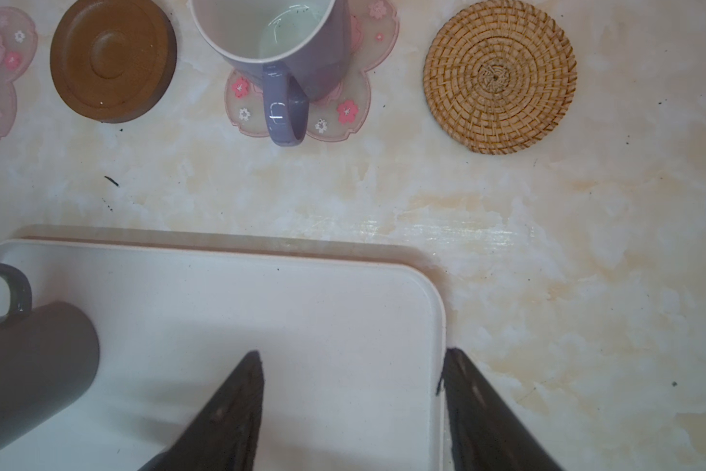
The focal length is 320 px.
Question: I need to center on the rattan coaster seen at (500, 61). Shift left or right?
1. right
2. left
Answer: 1

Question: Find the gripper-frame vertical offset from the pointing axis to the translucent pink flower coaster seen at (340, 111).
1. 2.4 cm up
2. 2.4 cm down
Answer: 1

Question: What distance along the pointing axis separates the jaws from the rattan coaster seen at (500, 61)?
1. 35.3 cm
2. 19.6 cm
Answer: 2

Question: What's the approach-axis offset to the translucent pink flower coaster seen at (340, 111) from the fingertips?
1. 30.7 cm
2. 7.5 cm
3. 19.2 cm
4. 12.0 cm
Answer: 3

